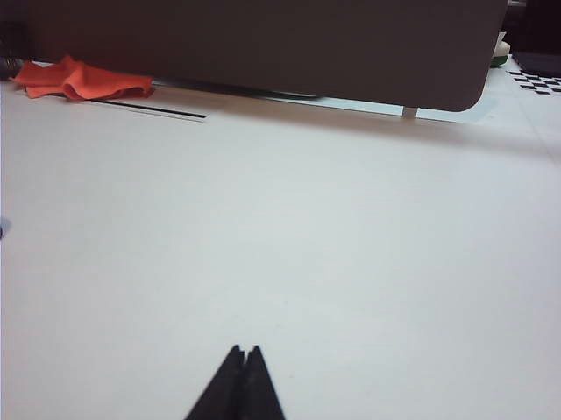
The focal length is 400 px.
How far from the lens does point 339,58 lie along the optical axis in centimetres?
65.9

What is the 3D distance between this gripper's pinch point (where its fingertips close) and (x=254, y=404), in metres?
0.017

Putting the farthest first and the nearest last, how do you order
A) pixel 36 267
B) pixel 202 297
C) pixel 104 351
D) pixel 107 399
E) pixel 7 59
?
pixel 7 59, pixel 36 267, pixel 202 297, pixel 104 351, pixel 107 399

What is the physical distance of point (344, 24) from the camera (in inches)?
24.76

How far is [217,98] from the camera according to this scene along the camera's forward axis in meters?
0.748

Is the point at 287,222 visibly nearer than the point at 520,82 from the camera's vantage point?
Yes

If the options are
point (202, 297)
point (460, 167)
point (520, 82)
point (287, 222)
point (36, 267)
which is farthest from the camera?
point (520, 82)

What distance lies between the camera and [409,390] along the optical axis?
0.814ft

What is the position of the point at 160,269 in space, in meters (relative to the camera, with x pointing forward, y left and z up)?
(0.337, 0.105, -0.051)

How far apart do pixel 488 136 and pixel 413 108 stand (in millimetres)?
126

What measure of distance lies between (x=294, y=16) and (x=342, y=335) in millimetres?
541

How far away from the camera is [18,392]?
237mm

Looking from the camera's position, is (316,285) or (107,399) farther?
(316,285)

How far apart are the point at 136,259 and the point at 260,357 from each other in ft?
0.493

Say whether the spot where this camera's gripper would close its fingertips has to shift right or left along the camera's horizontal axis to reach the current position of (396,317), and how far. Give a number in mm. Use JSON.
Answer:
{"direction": "right", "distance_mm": 92}

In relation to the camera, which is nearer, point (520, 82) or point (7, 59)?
point (7, 59)

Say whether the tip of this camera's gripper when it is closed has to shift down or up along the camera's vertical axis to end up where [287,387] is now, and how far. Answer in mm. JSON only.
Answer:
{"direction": "down", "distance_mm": 73}

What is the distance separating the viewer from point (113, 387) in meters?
0.243

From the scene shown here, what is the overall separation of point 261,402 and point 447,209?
40.1 centimetres

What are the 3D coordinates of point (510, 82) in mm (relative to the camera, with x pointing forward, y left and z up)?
(918, -516, 290)

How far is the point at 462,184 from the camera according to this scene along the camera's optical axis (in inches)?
19.15

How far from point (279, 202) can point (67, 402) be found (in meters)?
0.265

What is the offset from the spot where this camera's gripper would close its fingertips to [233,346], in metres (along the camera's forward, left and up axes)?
(0.176, 0.026, -0.056)

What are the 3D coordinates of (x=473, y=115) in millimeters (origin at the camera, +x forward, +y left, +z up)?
(709, -333, 165)

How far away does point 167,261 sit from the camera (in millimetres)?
346

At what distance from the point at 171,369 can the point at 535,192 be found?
1.464 feet

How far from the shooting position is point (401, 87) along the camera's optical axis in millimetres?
656
